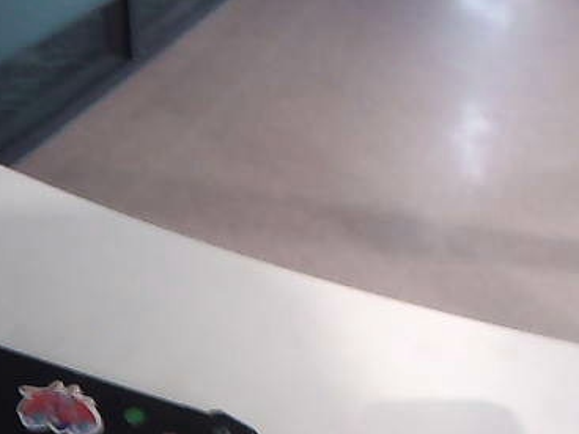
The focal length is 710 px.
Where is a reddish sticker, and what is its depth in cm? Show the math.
Pixel: (57, 409)
Opposite edges: (21, 401), (100, 416)
Size in the image = √((100 − 21)² + (416 − 401)²) = 80 px
Physical size ≈ 4.2 cm
Distance = focal length × physical size ÷ size in the image = 710 × 4.2 ÷ 80 = 37.3 cm
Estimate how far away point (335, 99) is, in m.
2.34
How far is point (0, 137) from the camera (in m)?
1.84
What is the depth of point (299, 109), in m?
2.27
